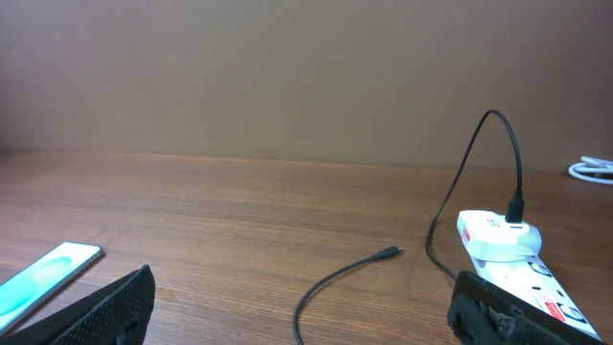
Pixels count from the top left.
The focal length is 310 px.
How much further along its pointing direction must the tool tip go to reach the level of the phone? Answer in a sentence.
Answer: I'd say 19.5 centimeters.
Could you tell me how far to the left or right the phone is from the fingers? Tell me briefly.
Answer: Around 30.8 centimeters to the left.
